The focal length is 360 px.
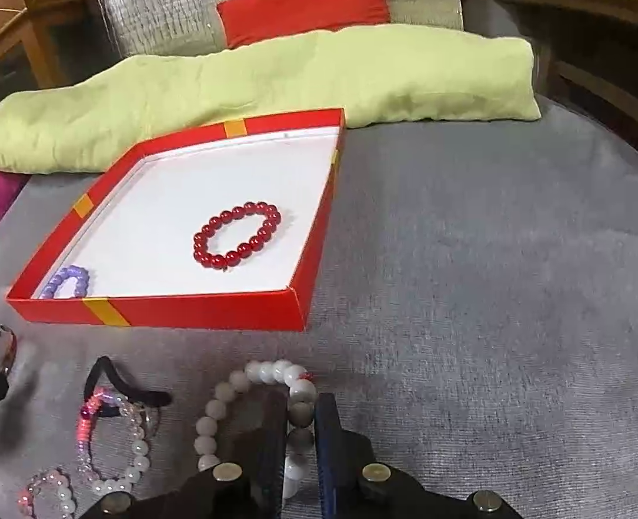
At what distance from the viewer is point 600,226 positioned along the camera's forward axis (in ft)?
0.724

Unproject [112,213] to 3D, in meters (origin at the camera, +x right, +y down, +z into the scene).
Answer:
(-0.212, -0.053, 0.329)

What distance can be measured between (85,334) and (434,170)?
1.005ft

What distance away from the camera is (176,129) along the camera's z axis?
0.404 meters

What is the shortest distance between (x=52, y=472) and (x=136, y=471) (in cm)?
6.3

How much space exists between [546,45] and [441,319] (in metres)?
1.008

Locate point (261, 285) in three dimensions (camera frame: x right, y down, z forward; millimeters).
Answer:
(-33, 15, 210)

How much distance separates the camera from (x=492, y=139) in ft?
1.138

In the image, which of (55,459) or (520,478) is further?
(55,459)

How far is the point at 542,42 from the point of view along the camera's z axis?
0.728 meters

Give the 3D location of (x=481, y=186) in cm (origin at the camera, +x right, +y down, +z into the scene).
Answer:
(13.5, -6.4, 27.6)

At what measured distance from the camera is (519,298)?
0.184 metres

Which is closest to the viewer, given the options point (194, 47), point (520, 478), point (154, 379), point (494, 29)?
point (520, 478)

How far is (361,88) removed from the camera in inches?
14.73

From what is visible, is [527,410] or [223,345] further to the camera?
[223,345]

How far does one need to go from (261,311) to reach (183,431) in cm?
7.1

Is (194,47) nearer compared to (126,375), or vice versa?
(126,375)

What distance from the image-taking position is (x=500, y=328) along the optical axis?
0.170 m

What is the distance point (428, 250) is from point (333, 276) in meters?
0.063

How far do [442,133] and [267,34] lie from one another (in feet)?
2.076

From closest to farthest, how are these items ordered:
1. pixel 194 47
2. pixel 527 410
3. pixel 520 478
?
pixel 520 478 < pixel 527 410 < pixel 194 47

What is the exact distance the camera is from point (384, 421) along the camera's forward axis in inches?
5.55

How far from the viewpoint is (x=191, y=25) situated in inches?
32.36
